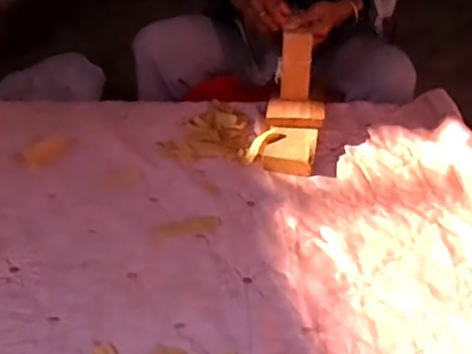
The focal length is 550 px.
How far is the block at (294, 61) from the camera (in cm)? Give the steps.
Opposite edges: (298, 31), (293, 100)
Physical size ~ 10.4 cm
Size in pixels = sqrt((298 - 293)**2 + (100 - 31)**2) = 69 px
Distance from the camera = focal length * physical size / size in pixels = 550 * 10.4 / 69 = 82.9 cm
